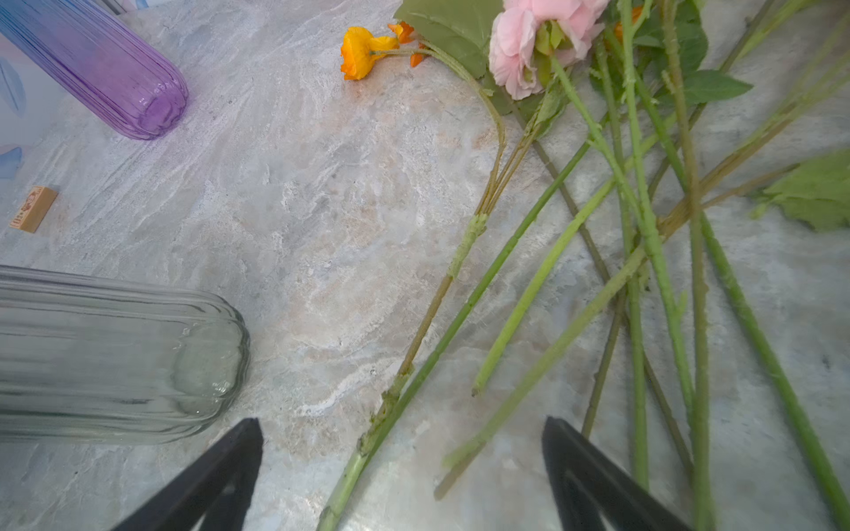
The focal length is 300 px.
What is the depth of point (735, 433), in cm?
15.4
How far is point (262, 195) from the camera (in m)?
0.305
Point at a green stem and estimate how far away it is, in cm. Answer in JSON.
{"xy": [556, 251], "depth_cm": 19.8}
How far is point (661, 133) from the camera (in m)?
0.200
